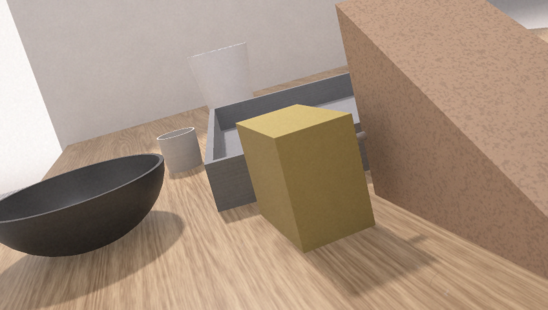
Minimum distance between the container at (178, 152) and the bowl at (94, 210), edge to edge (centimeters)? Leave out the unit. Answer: 7.2
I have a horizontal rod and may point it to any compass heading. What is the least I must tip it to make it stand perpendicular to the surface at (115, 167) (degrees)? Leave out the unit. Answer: 14
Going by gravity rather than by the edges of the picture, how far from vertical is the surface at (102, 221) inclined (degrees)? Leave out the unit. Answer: 29
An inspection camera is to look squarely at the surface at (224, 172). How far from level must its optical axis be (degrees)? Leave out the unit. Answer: 0
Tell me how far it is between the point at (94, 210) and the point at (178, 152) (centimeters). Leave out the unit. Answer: 18.1
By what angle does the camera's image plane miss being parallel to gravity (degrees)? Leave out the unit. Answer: 14
